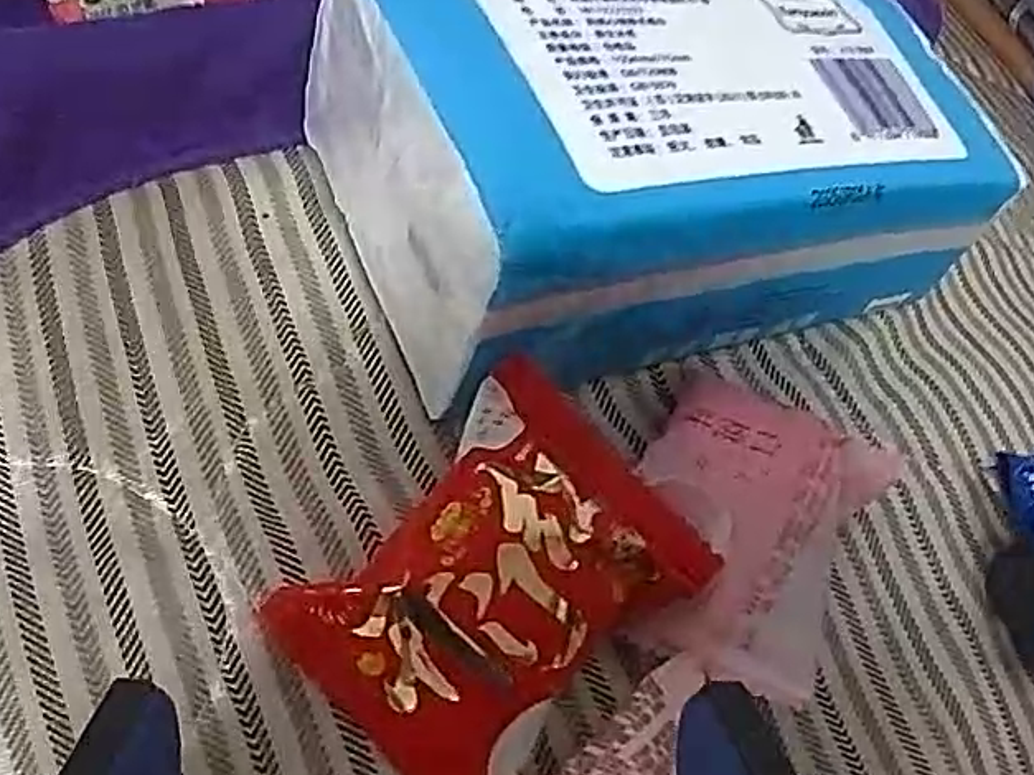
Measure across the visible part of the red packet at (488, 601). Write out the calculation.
Physical size ≈ 6.8 cm
Endpoints: (360, 728), (628, 464)
Size in the image = √((628 − 360)² + (728 − 464)²) = 376 px
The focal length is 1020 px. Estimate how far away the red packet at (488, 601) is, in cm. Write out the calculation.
Depth = focal length × physical size ÷ size in the image = 1020 × 6.8 ÷ 376 = 18.4 cm
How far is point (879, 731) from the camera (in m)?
0.196
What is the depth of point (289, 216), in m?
0.227
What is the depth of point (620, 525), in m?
0.176
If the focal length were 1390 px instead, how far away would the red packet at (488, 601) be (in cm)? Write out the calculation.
Depth = focal length × physical size ÷ size in the image = 1390 × 6.8 ÷ 376 = 25.1 cm
